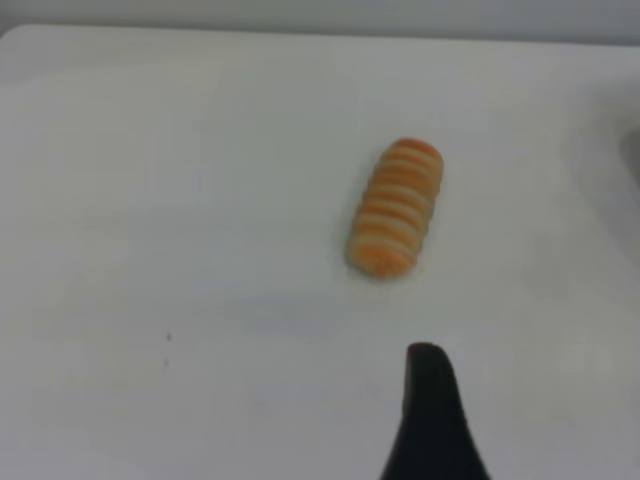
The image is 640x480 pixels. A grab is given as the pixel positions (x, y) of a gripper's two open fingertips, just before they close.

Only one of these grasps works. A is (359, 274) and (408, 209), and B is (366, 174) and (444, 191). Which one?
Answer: B

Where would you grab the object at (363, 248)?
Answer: [[350, 197], [440, 227]]

